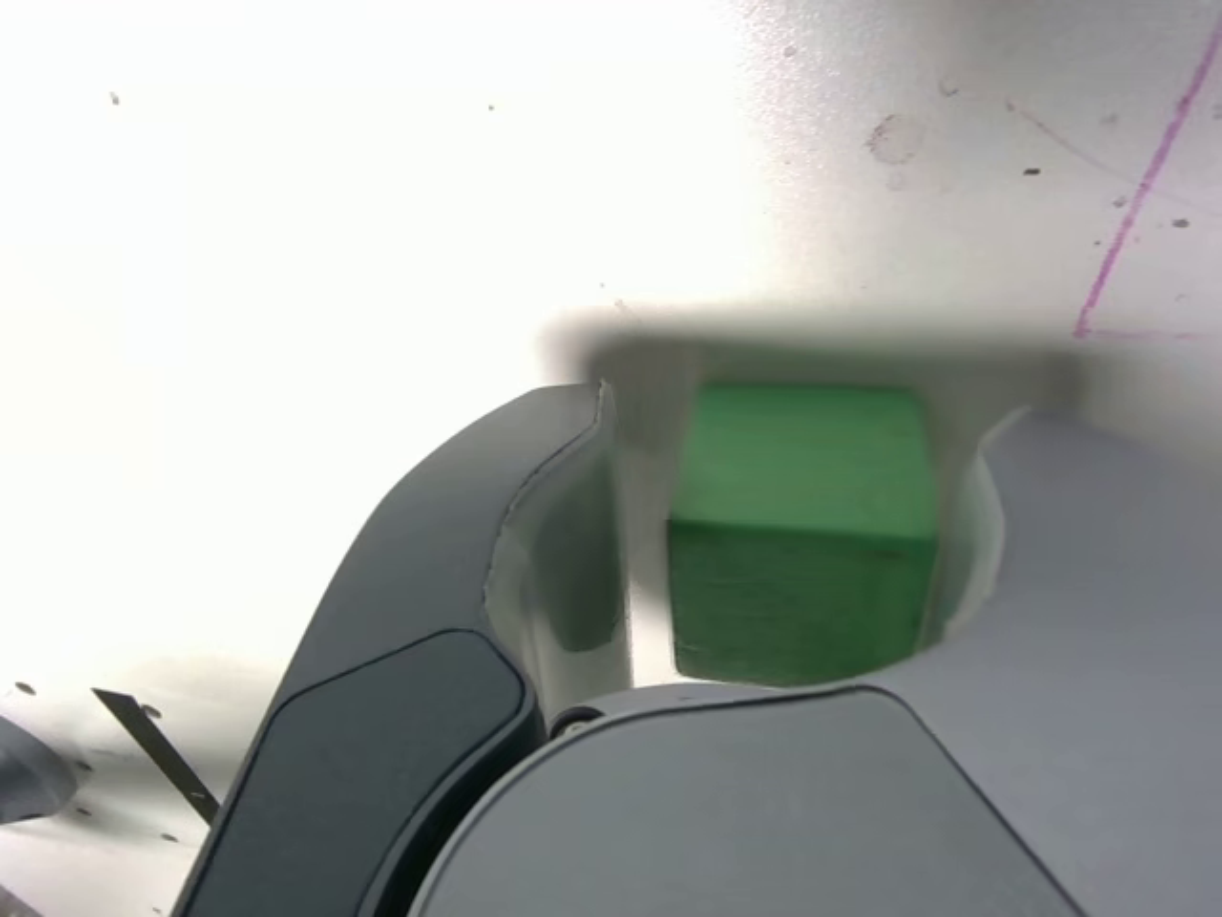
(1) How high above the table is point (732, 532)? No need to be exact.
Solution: It's 4cm up.
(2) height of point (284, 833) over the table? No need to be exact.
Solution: It's 10cm up.
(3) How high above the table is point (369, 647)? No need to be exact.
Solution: It's 8cm up.
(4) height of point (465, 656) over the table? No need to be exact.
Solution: Its height is 8cm.
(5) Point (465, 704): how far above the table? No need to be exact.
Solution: It's 9cm up.
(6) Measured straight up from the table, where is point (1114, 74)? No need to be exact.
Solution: It's 0cm up.
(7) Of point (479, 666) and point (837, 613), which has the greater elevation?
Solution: It's point (479, 666).
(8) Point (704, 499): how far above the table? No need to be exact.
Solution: Its height is 3cm.
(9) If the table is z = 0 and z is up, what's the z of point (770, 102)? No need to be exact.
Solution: It's 0cm up.
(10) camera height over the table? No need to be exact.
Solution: The camera is at 12cm.
